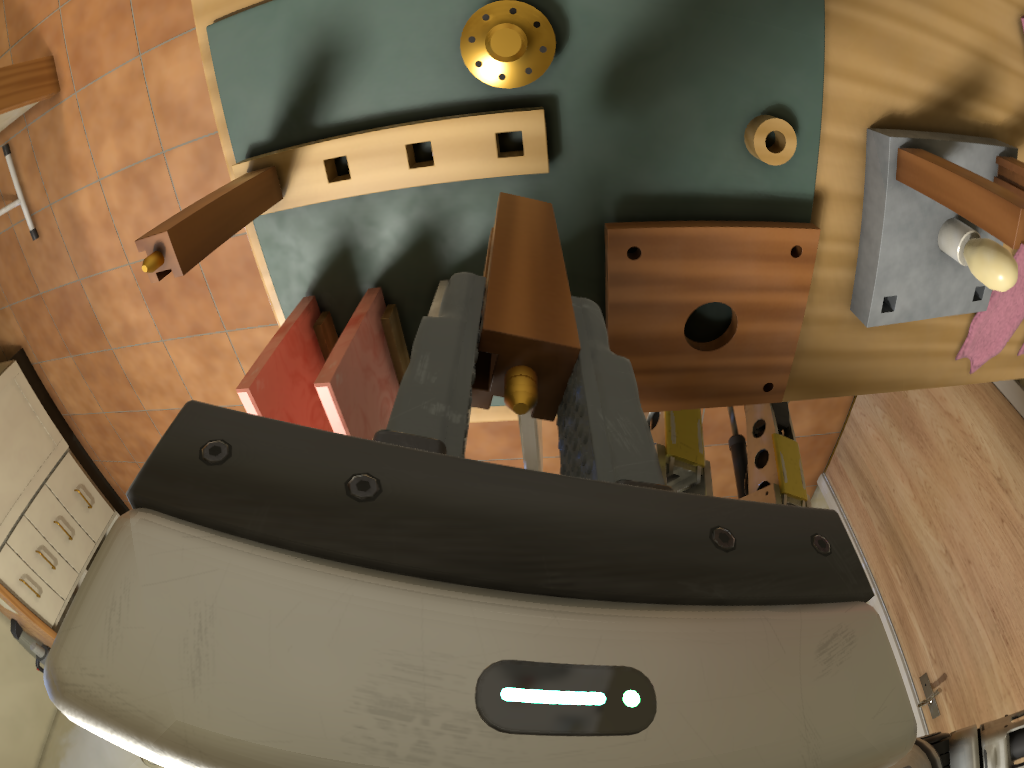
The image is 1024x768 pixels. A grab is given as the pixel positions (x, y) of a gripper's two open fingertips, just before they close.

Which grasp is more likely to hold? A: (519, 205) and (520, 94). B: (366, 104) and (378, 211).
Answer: B

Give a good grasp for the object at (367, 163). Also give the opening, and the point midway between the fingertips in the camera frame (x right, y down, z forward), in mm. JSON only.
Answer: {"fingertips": [[375, 111], [392, 201]], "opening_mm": 63, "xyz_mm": [-82, -146, 290]}

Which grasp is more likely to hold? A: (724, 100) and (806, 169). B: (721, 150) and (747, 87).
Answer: A

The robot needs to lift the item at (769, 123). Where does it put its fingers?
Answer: [[753, 173], [779, 102]]

